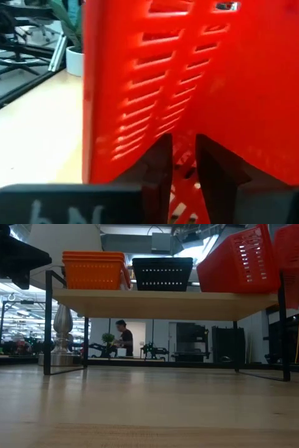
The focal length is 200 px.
> Say the depth of point (x=22, y=23). Measure in metres. Roughly is fine.
0.78 m
> Say the depth of point (x=239, y=178). Measure in metres. Roughly is fine.
0.06 m
> Say the depth of point (x=41, y=120). Measure in metres. Roughly is fine.
0.43 m
> Say the depth of point (x=289, y=144). Measure in metres. Roughly is fine.
0.13 m
> Say the depth of point (x=53, y=69). Measure in metres. Roughly is fine.
0.66 m
> Say the depth of point (x=224, y=93). Measure in metres. Roughly is fine.
0.14 m
